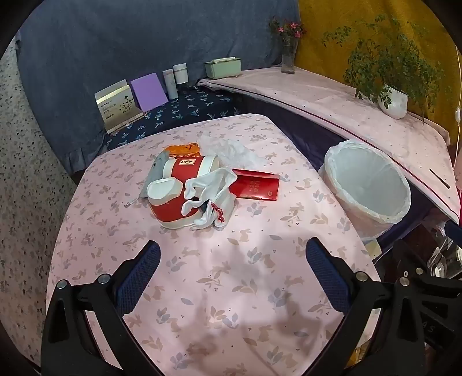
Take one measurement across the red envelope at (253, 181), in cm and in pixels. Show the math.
True size: about 5.2 cm
Endpoints: (252, 199), (255, 171)
Size in the image = sqrt((255 - 252)^2 + (199 - 171)^2) = 28 px
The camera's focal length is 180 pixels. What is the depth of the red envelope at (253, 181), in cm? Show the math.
Depth = focal length * true size / size in the image = 180 * 5.2 / 28 = 33.4 cm
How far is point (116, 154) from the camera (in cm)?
51.1
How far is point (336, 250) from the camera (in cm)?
23.5
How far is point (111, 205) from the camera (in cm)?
34.8
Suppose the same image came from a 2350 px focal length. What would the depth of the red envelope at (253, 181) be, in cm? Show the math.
Depth = focal length * true size / size in the image = 2350 * 5.2 / 28 = 436.4 cm
